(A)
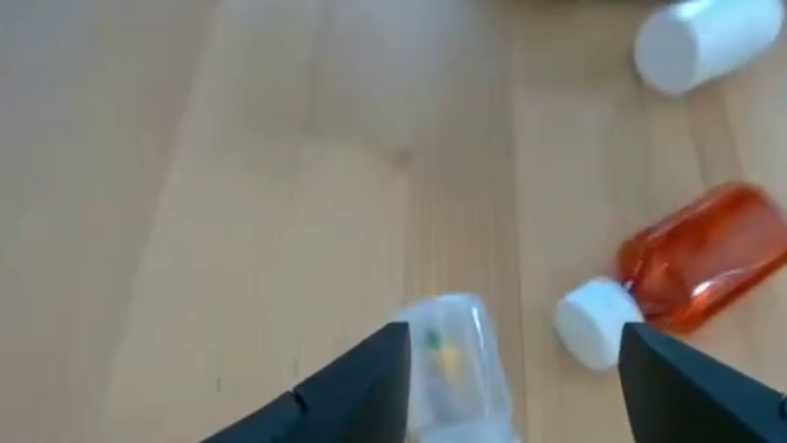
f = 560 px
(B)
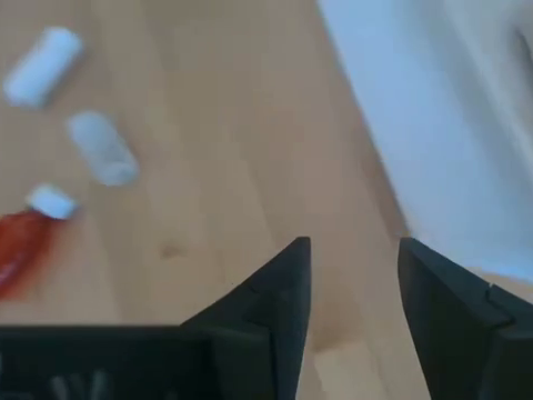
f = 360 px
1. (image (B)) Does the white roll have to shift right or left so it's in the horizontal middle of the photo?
right
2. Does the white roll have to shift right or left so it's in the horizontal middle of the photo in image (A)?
left
